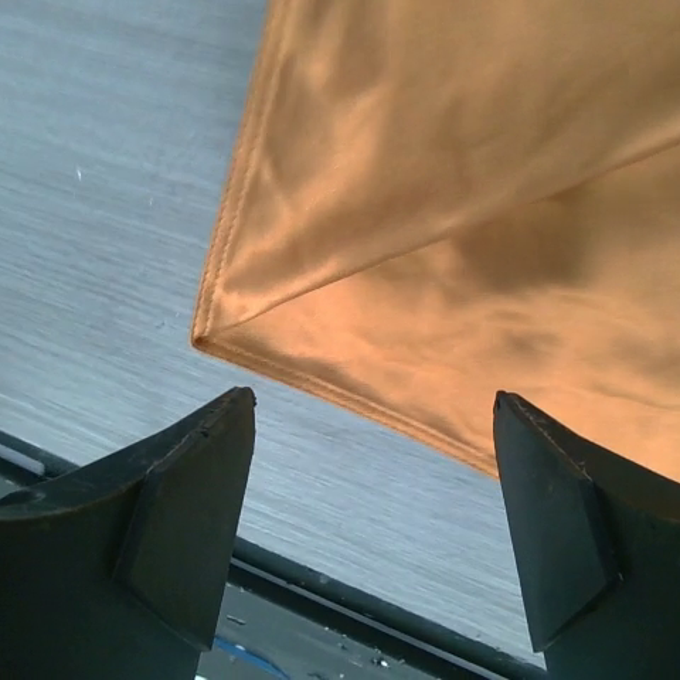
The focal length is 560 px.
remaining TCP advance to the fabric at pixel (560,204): 6.2 cm
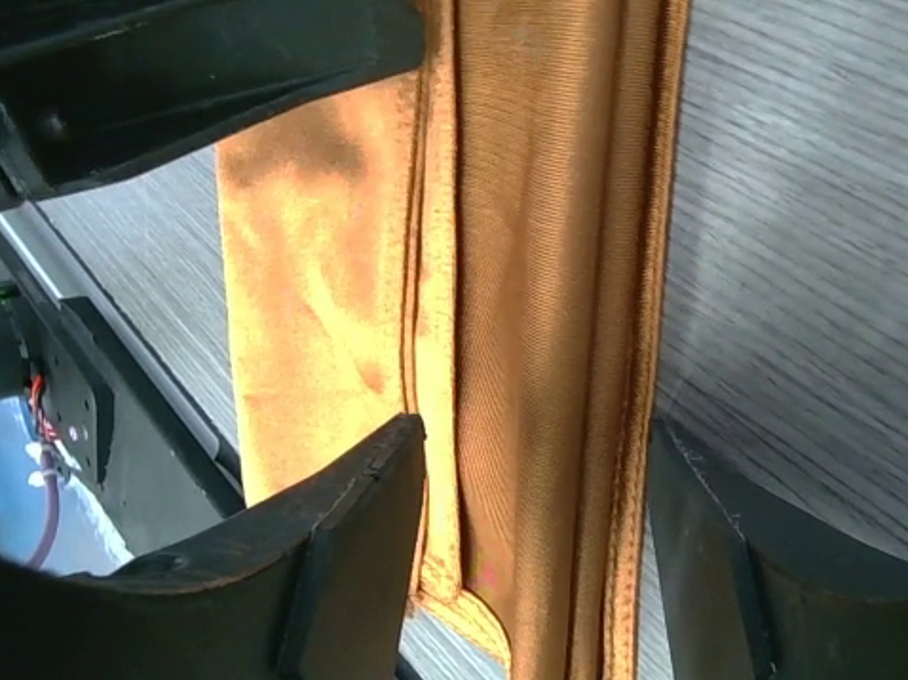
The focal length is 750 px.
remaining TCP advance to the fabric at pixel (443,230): 5.3 cm
